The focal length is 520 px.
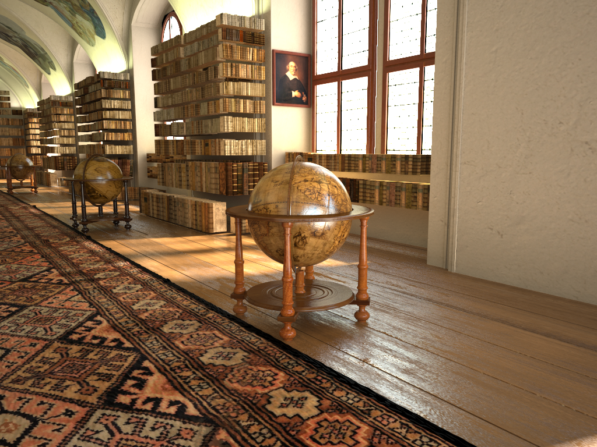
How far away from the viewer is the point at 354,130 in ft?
29.9

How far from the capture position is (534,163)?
540cm

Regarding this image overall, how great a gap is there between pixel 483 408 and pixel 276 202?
6.82 feet

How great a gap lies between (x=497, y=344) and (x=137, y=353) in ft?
8.90

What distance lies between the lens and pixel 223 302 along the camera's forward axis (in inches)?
200

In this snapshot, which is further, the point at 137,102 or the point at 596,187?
the point at 137,102

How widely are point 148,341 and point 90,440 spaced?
1.39 m

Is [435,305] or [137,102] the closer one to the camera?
[435,305]

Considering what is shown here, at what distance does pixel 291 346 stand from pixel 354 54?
6448mm

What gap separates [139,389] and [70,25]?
702 inches

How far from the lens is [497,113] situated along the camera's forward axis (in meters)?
5.70

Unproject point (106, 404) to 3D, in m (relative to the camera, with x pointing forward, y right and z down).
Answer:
(2.99, -1.11, 0.99)

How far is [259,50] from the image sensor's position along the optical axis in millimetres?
9299

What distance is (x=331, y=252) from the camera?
4.32 m

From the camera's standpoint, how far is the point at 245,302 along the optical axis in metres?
5.09

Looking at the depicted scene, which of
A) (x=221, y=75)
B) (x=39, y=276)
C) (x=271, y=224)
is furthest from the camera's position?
(x=221, y=75)

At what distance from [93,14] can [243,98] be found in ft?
27.7

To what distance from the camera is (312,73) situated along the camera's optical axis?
32.5 feet

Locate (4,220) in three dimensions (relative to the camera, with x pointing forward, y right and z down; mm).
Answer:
(10990, -6241, -276)

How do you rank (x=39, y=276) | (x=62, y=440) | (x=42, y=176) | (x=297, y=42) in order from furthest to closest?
(x=42, y=176) → (x=297, y=42) → (x=39, y=276) → (x=62, y=440)

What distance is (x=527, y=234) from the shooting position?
554cm

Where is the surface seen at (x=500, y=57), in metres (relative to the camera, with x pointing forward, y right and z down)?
(5.61, 2.19, -1.91)

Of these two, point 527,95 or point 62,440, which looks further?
point 527,95
